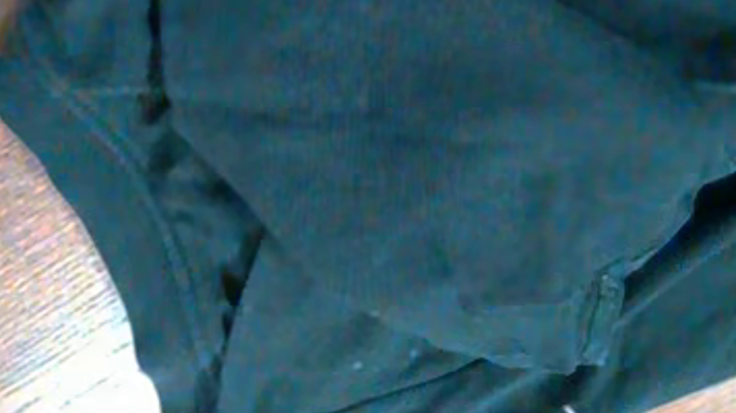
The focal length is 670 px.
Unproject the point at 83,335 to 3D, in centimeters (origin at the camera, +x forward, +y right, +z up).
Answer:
(20.7, -8.6, -3.9)

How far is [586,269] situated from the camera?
0.202 m

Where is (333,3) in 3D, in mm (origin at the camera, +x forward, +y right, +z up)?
(168, -8, 51)

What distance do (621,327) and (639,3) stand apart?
106 mm

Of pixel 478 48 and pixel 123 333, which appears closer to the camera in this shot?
pixel 478 48

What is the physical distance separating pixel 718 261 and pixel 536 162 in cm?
7.8

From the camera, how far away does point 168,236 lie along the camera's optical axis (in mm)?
193

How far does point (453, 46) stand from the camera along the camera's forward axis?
0.174m

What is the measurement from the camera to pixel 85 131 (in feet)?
0.582

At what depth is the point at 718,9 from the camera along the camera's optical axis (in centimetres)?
17.8

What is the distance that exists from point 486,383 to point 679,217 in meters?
0.082

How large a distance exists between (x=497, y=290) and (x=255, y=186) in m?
0.077

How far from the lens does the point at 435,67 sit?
176 millimetres

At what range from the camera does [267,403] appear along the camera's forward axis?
22.0 cm

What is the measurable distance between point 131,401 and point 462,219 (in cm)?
12.3

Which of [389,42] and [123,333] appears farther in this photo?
[123,333]

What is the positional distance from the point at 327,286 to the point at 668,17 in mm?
121

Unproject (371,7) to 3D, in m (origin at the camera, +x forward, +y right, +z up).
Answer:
(0.168, 0.001, 0.050)

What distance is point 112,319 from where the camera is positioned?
0.205 metres

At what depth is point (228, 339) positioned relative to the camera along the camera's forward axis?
0.688 ft
